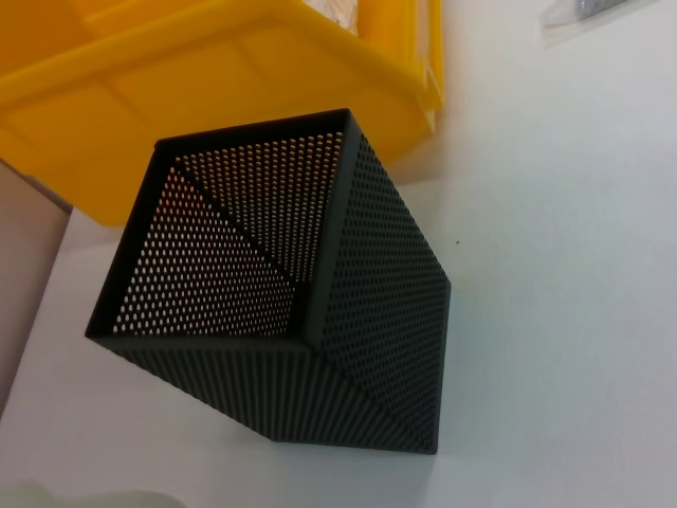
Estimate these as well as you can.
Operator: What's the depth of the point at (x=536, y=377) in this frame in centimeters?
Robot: 23.4 cm
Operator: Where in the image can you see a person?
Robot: no person visible
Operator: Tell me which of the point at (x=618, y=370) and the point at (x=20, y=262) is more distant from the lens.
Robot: the point at (x=20, y=262)
